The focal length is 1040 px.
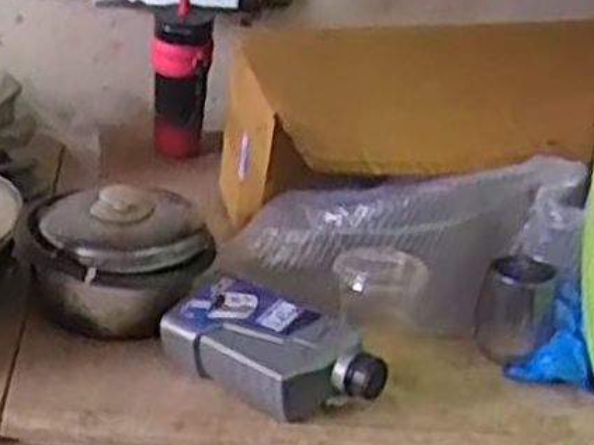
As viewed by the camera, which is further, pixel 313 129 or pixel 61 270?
pixel 313 129

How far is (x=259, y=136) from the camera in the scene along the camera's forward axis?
1267 millimetres

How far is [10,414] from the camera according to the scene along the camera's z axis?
0.98 meters

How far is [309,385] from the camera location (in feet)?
3.35

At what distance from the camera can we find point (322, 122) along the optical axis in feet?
4.20

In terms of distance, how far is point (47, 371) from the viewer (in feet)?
3.39

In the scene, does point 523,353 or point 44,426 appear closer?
point 44,426

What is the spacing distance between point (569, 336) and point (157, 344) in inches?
17.53

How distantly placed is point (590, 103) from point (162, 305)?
583mm

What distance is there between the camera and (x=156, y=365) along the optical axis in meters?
1.11

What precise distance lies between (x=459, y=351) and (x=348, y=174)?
9.21 inches

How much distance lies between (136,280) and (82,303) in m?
0.07

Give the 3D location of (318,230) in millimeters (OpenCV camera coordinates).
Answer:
(22, 10, 1162)

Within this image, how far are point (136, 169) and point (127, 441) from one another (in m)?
0.61

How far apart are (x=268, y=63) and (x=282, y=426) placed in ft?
1.51

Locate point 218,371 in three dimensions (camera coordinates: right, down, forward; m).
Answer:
(-0.082, 0.154, 1.064)

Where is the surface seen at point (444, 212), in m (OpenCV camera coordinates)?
(0.156, -0.010, 1.146)

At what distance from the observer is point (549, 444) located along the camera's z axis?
1066mm

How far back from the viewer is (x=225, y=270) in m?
1.15

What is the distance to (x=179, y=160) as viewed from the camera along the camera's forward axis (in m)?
1.56
